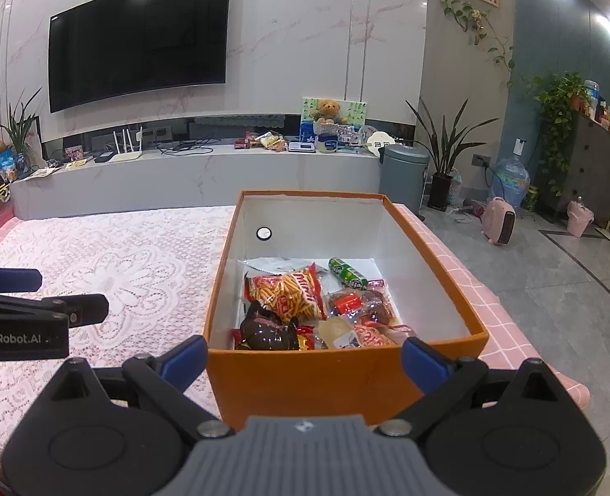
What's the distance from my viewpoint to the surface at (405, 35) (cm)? 145.4
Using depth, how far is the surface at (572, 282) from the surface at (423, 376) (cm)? 165.8
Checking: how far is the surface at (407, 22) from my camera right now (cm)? 141.1
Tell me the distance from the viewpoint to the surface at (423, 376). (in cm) 10.4
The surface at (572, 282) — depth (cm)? 112.4
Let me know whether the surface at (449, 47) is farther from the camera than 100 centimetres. yes
